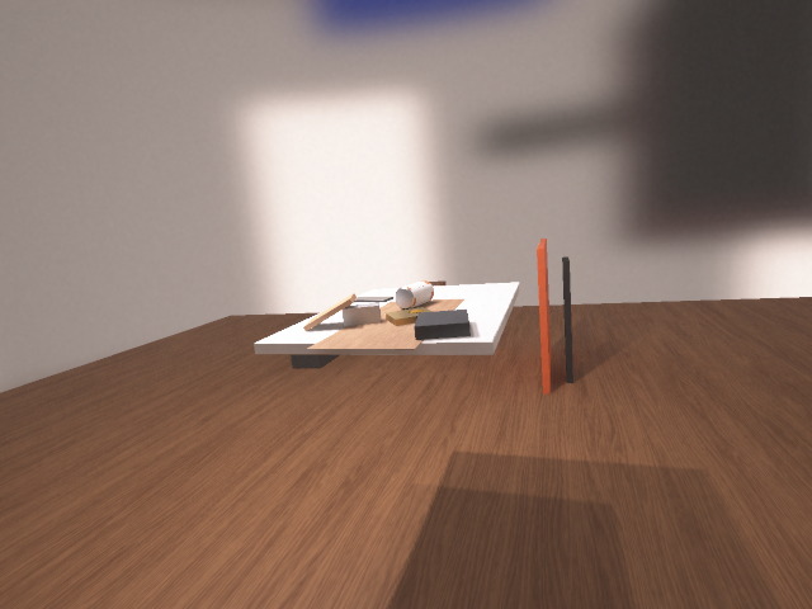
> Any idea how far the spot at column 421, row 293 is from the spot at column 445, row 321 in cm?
34.5 centimetres.
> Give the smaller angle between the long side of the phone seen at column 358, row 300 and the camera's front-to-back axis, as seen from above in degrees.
63 deg.
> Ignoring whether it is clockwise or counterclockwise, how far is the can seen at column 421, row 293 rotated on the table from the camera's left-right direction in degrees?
56 deg.
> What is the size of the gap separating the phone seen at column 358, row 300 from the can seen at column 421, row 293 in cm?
11.1 centimetres.
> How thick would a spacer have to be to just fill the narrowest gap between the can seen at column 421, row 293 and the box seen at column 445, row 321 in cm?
18.5 centimetres.
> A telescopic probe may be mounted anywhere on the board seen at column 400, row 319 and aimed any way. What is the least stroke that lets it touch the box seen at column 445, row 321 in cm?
2.6 centimetres.
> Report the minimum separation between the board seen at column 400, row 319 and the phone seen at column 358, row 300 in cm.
25.3 centimetres.
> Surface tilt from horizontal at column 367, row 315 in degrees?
90 deg.
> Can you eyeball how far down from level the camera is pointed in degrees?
11 deg.
